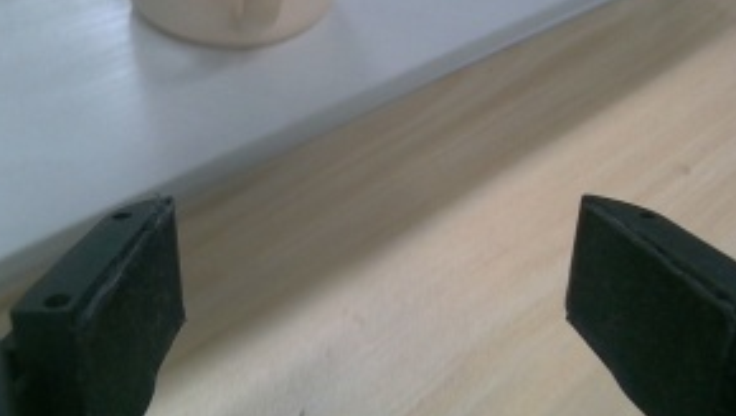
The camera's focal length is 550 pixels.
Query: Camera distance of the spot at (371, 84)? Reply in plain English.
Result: About 20.1 centimetres from the camera.
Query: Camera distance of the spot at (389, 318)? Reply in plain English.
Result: About 16.1 centimetres from the camera.
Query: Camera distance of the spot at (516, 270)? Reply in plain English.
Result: About 18.0 centimetres from the camera.
